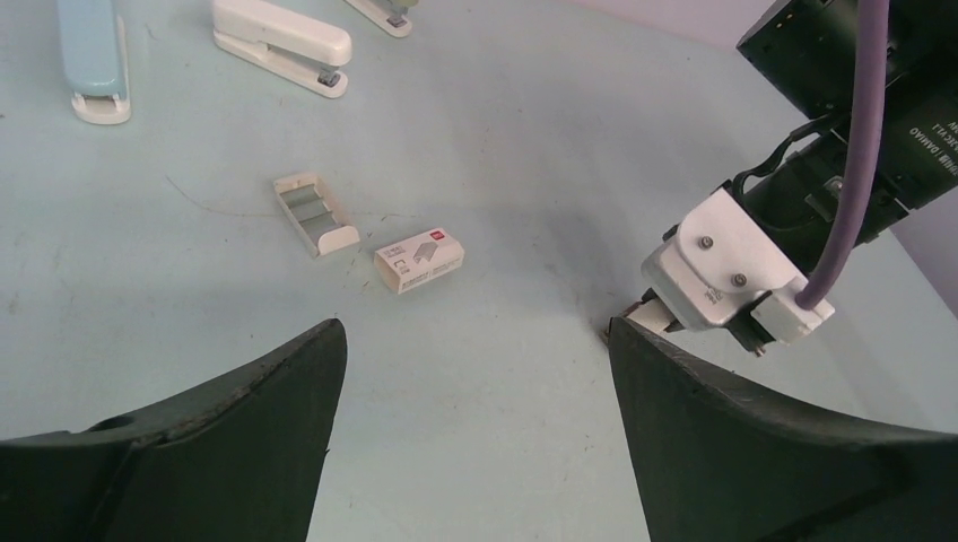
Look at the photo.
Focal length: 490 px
Question: Need depth of the light blue stapler from the camera. (Unit: m) A rough figure will do. Reply in plain English.
Answer: Roughly 0.29 meters from the viewpoint.

Question: Tell me the width of the small white labelled box in the real world. (Unit: m) A rough figure will do. Reply in plain English.
Answer: It measures about 0.03 meters.

Question: Could you tell me how long the small white labelled box is in the real world (m)? A rough figure will do. Reply in plain English.
Answer: Approximately 0.06 meters.

